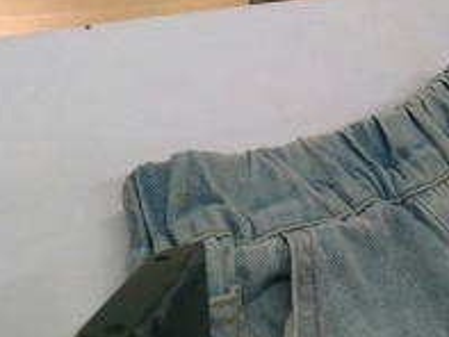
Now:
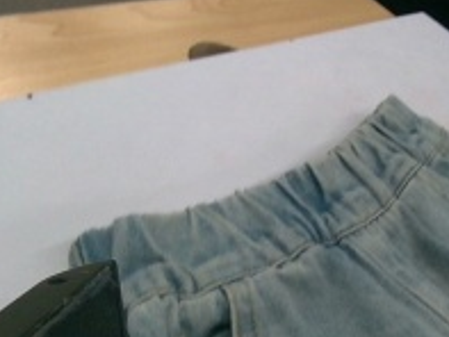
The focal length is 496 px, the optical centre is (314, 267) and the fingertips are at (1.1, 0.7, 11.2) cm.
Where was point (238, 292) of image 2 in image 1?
[299, 242]
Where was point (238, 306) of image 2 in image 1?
[299, 256]
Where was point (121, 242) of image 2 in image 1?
[179, 179]
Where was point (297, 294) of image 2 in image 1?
[361, 251]
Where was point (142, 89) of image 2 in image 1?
[201, 29]
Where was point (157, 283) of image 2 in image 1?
[215, 225]
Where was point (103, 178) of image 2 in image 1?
[161, 115]
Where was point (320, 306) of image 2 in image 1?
[384, 265]
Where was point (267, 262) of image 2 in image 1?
[331, 214]
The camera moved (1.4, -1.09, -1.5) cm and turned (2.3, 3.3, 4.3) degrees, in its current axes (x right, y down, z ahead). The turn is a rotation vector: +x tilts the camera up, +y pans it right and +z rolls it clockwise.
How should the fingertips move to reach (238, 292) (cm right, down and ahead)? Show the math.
In image 1: (299, 242)
Lens distortion: small
Without the rotation = (299, 242) rotated by (-2.3, -3.3, -4.3) degrees = (269, 264)
Disparity in x = 269 - 238 = 31 px
Pixels from centre = 269 - 314 = -45 px
Depth = (focal length × move right - pixels from centre × move ahead) / disparity = (496 × 1.4 - (-45) × (-1.5)) / 31 = (694.4 - 67.5) / 31 = 626.9 / 31 = 20.2 cm
Right of the camera = (x - centre x) × depth / focal length = (238 - 314) × 20.2 / 496 = -3.1 cm
Down from the camera = (y - centre y) × depth / focal length = (292 - 267) × 20.2 / 496 = 1.0 cm
Offset = (right, down, depth) - fingertips = (-3.1, 1.0, 20.2) - (1.1, 0.7, 11.2) = (-4.2, 0.3, 9.0) cm
Would closing now pinch that exact spot? no
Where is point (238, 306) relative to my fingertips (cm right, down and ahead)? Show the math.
In image 1: (299, 256)
Lens distortion: small
Without the rotation = (299, 256) rotated by (-2.3, -3.3, -4.3) degrees = (270, 278)
Disparity in x = 270 - 238 = 32 px
Pixels from centre = 270 - 314 = -44 px
Depth = (focal length × move right - pixels from centre × move ahead) / disparity = (496 × 1.4 - (-44) × (-1.5)) / 32 = (694.4 - 66) / 32 = 628.4 / 32 = 19.6 cm
Right of the camera = (x - centre x) × depth / focal length = (238 - 314) × 19.6 / 496 = -3.0 cm
Down from the camera = (y - centre y) × depth / focal length = (306 - 267) × 19.6 / 496 = 1.5 cm
Offset = (right, down, depth) - fingertips = (-3.0, 1.5, 19.6) - (1.1, 0.7, 11.2) = (-4.1, 0.8, 8.4) cm
Would closing now pinch that exact spot? no
